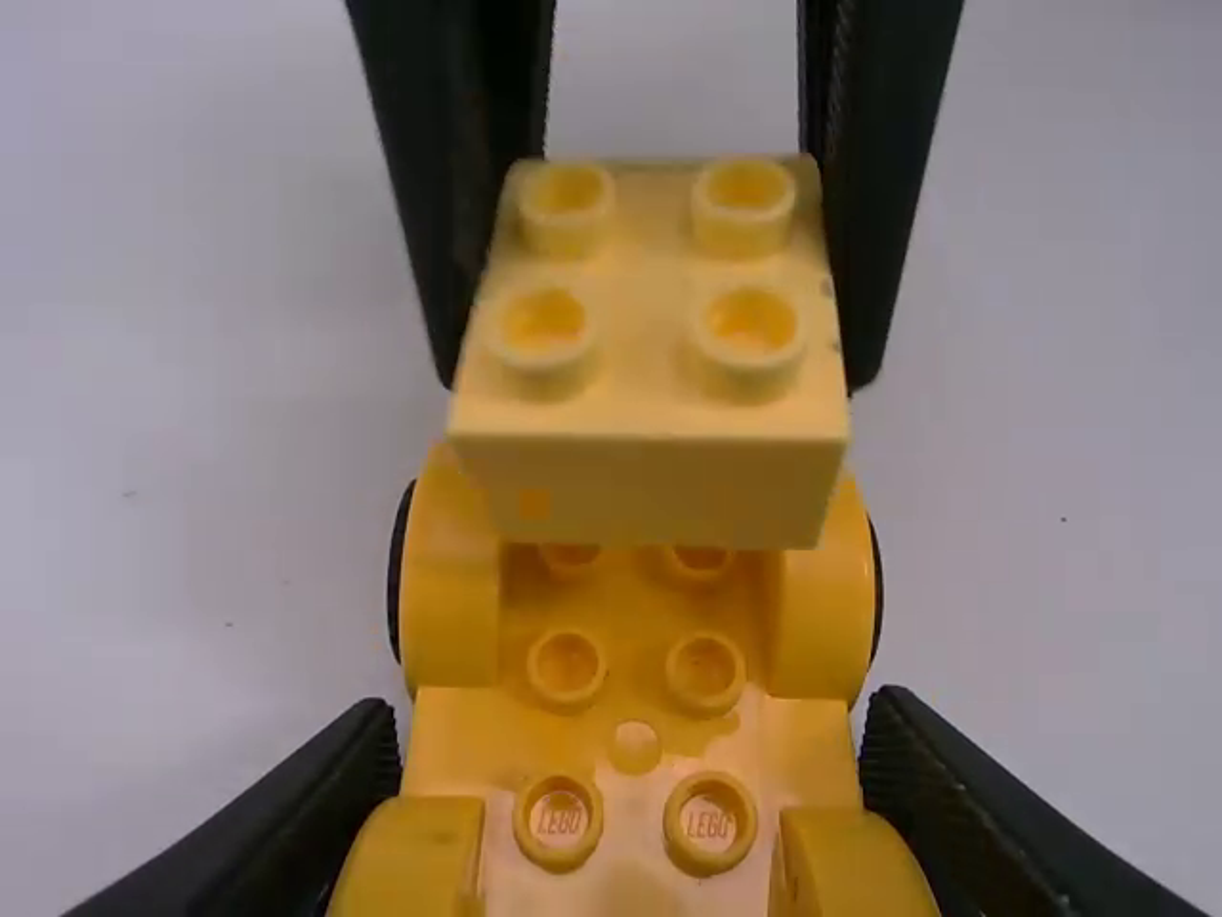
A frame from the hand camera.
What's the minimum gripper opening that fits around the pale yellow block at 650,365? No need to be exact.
3 centimetres.
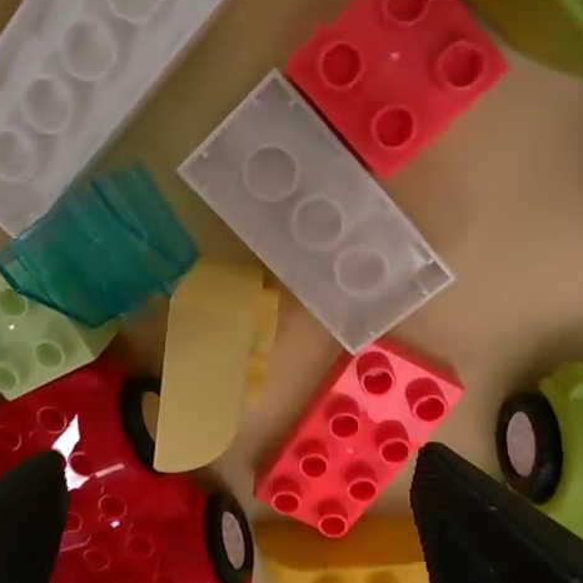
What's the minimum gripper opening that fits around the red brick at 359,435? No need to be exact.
3 centimetres.
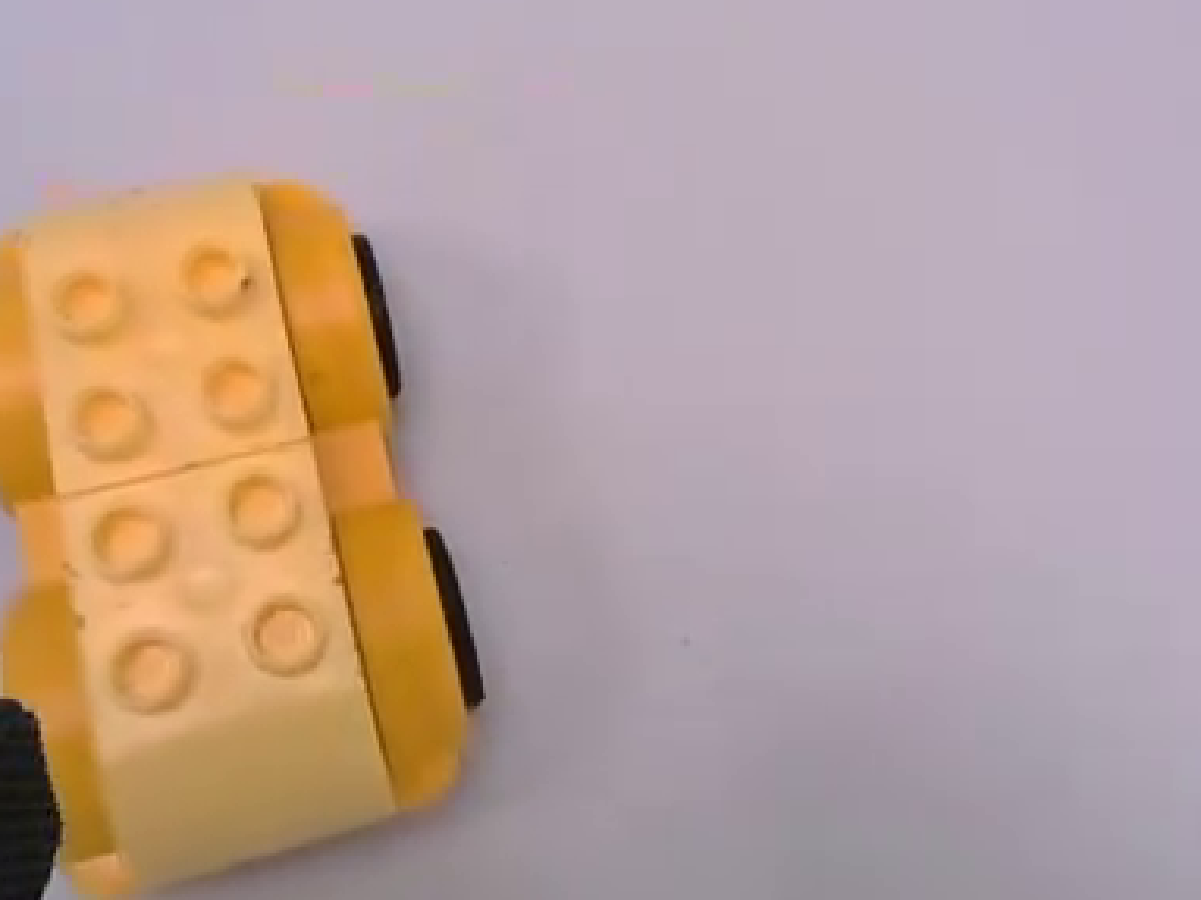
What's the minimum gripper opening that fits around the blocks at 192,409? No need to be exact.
5 centimetres.
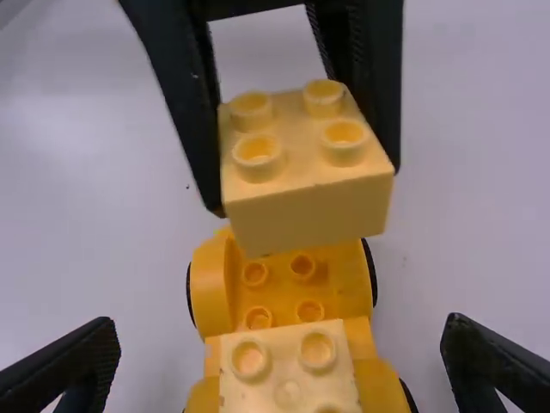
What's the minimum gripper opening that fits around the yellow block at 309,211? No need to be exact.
3 centimetres.
